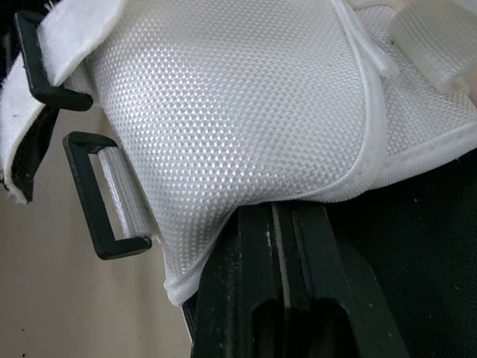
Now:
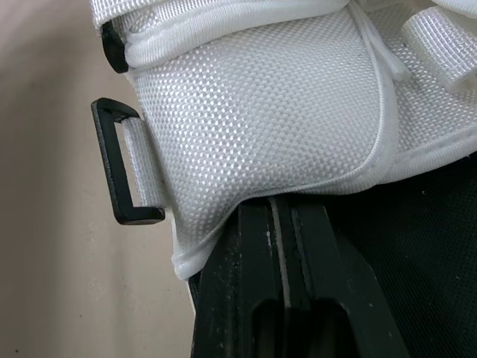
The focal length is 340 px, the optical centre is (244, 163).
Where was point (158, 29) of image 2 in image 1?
moved
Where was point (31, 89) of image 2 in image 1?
hidden
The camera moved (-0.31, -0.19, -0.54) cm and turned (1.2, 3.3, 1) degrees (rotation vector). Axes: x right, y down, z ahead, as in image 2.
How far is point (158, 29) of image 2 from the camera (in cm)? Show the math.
In image 1: it moved, so can't triangulate
Depth: about 7.7 cm
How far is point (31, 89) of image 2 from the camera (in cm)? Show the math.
In image 1: hidden, so can't triangulate
Depth: about 19.1 cm
